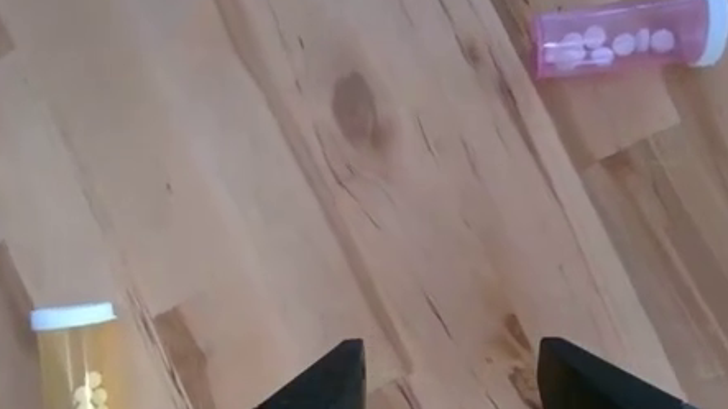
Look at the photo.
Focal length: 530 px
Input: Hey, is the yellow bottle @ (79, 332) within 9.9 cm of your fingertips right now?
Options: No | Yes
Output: No
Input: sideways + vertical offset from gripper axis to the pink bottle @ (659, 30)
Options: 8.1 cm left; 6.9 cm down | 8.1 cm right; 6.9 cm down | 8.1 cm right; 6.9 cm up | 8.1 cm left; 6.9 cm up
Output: 8.1 cm right; 6.9 cm up
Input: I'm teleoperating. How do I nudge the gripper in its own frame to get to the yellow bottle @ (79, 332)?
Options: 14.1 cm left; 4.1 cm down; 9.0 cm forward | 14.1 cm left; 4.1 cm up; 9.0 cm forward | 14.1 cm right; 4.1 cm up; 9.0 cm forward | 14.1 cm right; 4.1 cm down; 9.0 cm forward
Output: 14.1 cm left; 4.1 cm down; 9.0 cm forward
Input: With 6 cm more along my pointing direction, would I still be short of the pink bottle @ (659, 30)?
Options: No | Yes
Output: Yes
